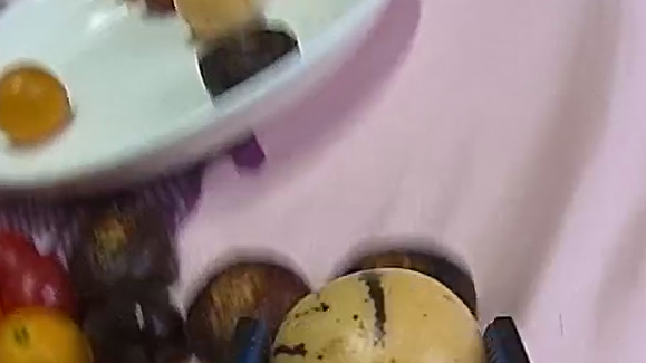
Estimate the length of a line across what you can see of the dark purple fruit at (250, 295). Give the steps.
Real size: about 3.8 cm
Opposite edges: (193, 353), (282, 264)
Apparent size = sqrt((282 - 193)^2 + (353 - 264)^2) = 126 px
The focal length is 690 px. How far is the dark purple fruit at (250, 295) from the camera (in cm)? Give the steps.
Distance from the camera = focal length * real size / apparent size = 690 * 3.8 / 126 = 20.8 cm
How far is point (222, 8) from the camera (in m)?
0.314
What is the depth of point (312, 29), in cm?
31.5
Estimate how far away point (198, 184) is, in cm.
26.3
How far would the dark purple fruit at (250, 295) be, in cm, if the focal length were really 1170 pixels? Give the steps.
Distance from the camera = focal length * real size / apparent size = 1170 * 3.8 / 126 = 35.3 cm
